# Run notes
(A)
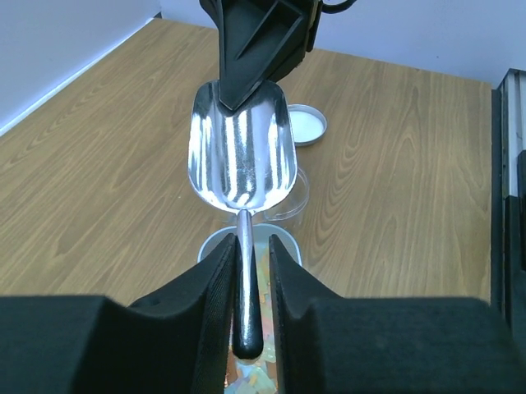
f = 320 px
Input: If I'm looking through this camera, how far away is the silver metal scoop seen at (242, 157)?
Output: 192 millimeters.
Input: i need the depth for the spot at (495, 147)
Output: 475 millimeters.
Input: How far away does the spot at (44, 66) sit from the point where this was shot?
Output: 551 millimeters.
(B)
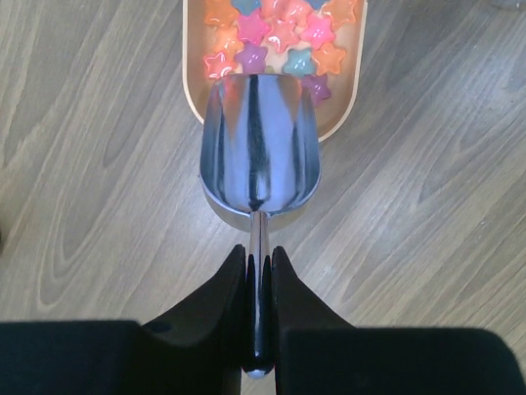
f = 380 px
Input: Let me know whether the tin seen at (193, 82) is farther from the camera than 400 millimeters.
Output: No.
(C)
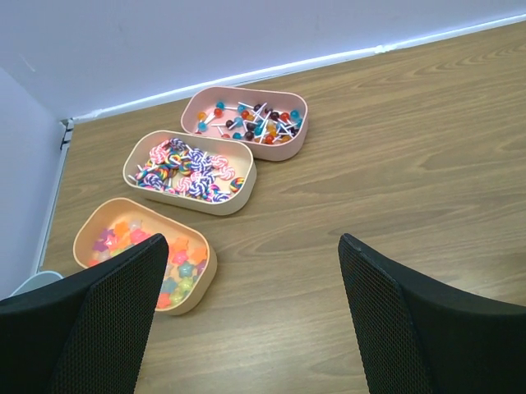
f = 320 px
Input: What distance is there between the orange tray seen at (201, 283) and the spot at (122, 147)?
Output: 305 millimeters.
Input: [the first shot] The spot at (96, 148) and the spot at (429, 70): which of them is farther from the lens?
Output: The spot at (429, 70).
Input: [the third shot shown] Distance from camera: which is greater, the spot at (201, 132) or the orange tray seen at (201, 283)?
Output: The spot at (201, 132).
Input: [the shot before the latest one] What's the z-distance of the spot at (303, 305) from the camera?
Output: 87 millimeters.
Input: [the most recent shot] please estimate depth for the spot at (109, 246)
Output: 442 millimeters.
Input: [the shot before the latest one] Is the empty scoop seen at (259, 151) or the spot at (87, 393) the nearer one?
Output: The spot at (87, 393).
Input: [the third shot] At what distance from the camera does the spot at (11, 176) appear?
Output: 498 millimeters.
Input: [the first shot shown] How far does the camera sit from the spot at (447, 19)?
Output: 550 millimeters.
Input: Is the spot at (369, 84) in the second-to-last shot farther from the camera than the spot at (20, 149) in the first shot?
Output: No.
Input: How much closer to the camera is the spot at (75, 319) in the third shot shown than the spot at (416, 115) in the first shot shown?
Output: 436 millimeters.
